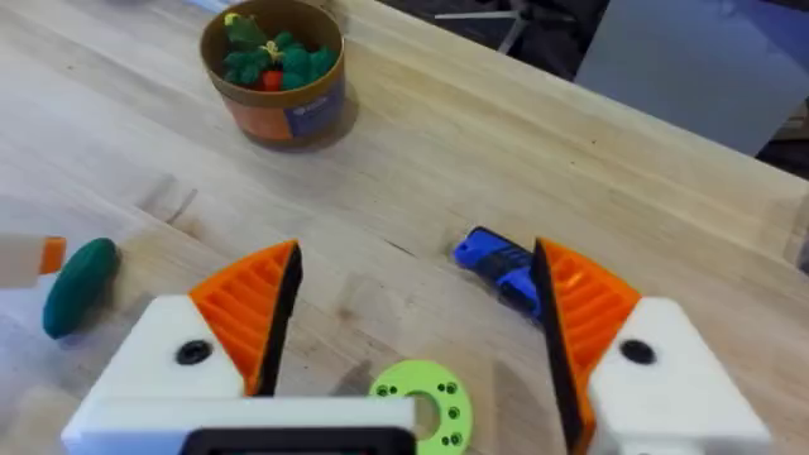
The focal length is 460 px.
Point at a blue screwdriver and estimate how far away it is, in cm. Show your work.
Pixel: (498, 264)
Endpoints: (493, 288), (523, 249)
Span in the image = √((523 - 493)² + (288 - 249)²) = 49 px
Physical span ≈ 4.6 cm
Distance = focal length · physical span / span in the image = 460 · 4.6 / 49 = 43.2 cm
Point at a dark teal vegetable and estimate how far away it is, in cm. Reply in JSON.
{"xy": [77, 285], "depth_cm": 39.4}
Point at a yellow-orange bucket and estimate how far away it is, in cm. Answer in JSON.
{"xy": [274, 70], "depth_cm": 47.2}
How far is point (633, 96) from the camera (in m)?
1.484
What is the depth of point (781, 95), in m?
1.325
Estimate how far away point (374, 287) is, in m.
0.443
